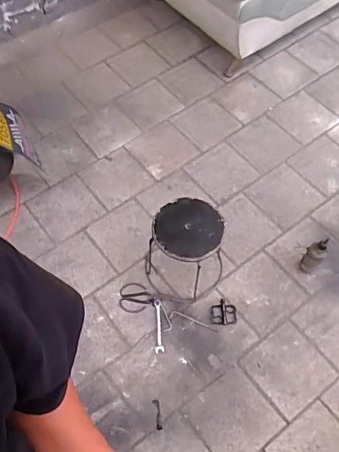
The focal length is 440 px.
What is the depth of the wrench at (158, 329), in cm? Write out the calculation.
Edges: (157, 299), (159, 353)
Physical size parallel to the image plane ≈ 18.9 cm
Size in the image = sqrt((159 - 157)^2 + (353 - 299)^2) = 54 px
Depth = focal length * physical size / size in the image = 440 * 18.9 / 54 = 154.0 cm
